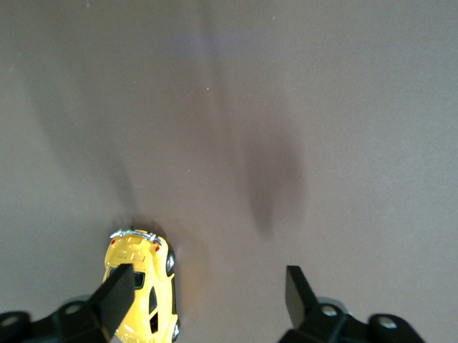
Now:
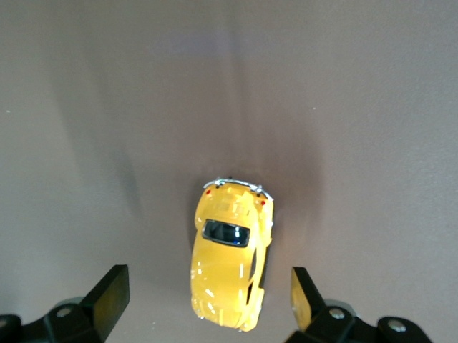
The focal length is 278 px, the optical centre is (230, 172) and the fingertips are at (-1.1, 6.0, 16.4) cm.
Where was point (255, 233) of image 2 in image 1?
[150, 275]
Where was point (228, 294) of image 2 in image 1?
[135, 327]
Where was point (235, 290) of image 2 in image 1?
[139, 323]
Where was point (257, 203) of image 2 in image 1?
[152, 249]
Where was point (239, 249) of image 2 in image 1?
[137, 291]
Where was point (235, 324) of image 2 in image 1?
out of view
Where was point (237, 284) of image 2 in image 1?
[140, 318]
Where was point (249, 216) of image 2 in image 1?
[144, 262]
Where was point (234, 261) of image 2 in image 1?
[134, 300]
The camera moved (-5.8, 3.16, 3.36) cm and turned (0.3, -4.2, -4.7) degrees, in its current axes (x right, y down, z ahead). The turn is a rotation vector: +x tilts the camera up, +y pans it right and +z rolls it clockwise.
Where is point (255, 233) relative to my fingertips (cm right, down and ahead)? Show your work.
Match in image 1: (150, 275)
Lens distortion: small
Without the rotation = (150, 275) rotated by (-0.3, 4.2, 4.7) degrees = (163, 269)
Disparity in x = 163 − 255 = -92 px
Pixels from centre = 163 − 230 = -67 px
Depth = (focal length × move right − pixels from centre × move ahead) / disparity = (278 × (-5.8) − (-67) × 3.36) / (-92) = (-1612.4 − (-225.12)) / (-92) = -1387.28 / (-92) = 15.1 cm
Right of the camera = (x − centre x) × depth / focal length = (255 − 230) × 15.1 / 278 = 1.4 cm
Down from the camera = (y − centre y) × depth / focal length = (233 − 172) × 15.1 / 278 = 3.3 cm
Offset = (right, down, depth) − fingertips = (1.4, 3.3, 15.1) − (-1.1, 6.0, 16.4) = (2.5, -2.7, -1.3) cm
Is that point where the fingertips would close? no
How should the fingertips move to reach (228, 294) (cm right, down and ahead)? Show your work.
Match in image 1: (135, 327)
Lens distortion: small
Without the rotation = (135, 327) rotated by (-0.3, 4.2, 4.7) degrees = (145, 318)
Disparity in x = 145 − 228 = -83 px
Pixels from centre = 145 − 230 = -85 px
Depth = (focal length × move right − pixels from centre × move ahead) / disparity = (278 × (-5.8) − (-85) × 3.36) / (-83) = (-1612.4 − (-285.6)) / (-83) = -1326.8 / (-83) = 16.0 cm
Right of the camera = (x − centre x) × depth / focal length = (228 − 230) × 16.0 / 278 = -0.1 cm
Down from the camera = (y − centre y) × depth / focal length = (294 − 172) × 16.0 / 278 = 7.0 cm
Offset = (right, down, depth) − fingertips = (-0.1, 7.0, 16.0) − (-1.1, 6.0, 16.4) = (1.0, 1.0, -0.4) cm
Is that point where the fingertips would close? maybe
